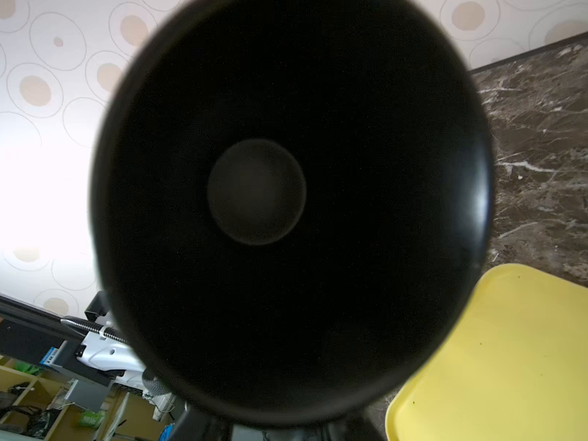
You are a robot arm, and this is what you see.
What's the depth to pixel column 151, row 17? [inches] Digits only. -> 20.9
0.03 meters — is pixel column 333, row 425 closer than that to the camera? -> No
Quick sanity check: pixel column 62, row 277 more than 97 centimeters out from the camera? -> No
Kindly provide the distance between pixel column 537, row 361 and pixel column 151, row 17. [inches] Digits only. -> 33.4
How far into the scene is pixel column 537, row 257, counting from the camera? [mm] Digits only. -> 320
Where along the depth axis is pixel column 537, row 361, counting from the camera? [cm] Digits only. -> 27.6
